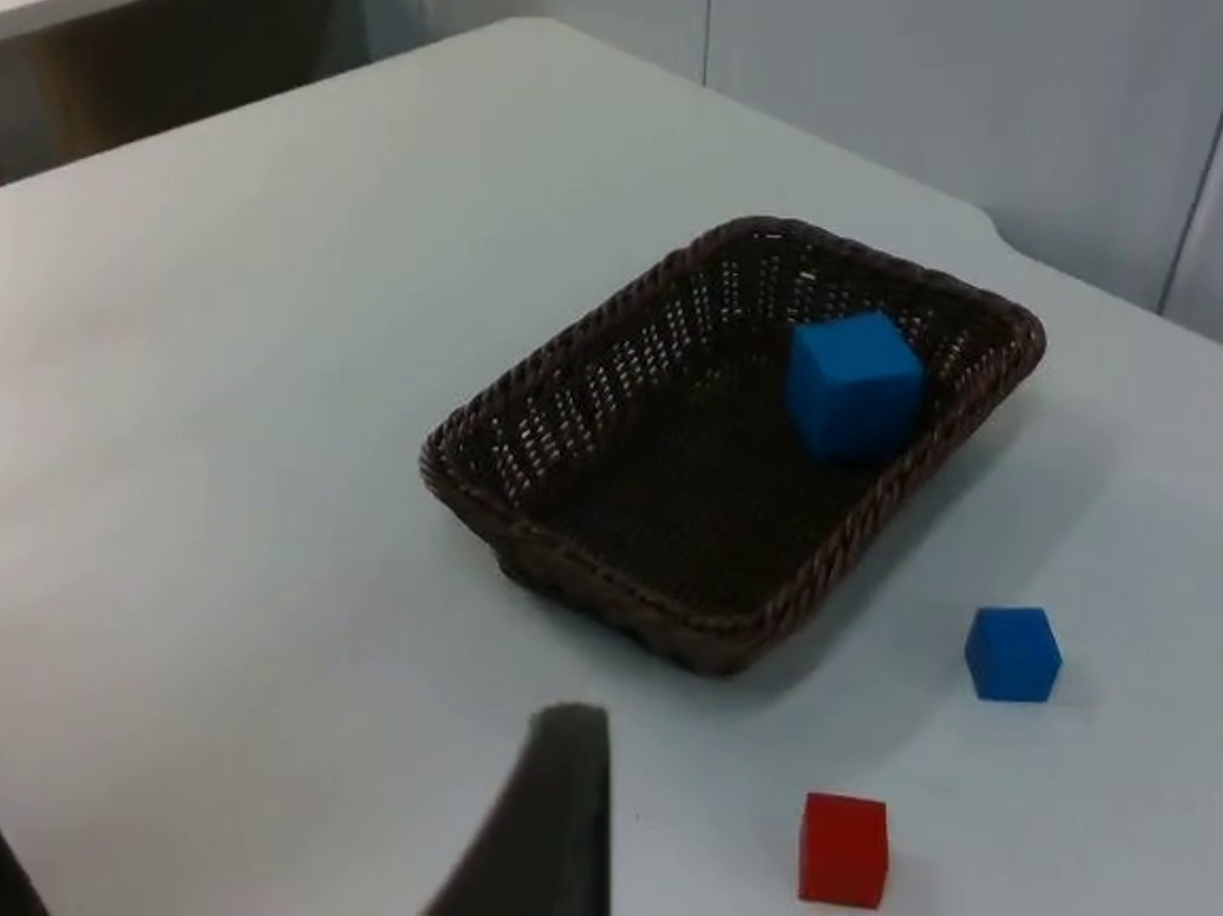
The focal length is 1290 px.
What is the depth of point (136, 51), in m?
1.619
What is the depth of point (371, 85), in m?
1.040
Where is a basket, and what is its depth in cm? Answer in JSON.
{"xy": [461, 459], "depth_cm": 59.0}
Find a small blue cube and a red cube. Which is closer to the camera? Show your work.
Small blue cube: at (1016, 654), depth ≈ 54.2 cm
Red cube: at (844, 847), depth ≈ 47.3 cm
Compare the depths: 47.3 < 54.2
Closer to the camera: red cube
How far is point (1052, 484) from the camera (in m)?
0.666
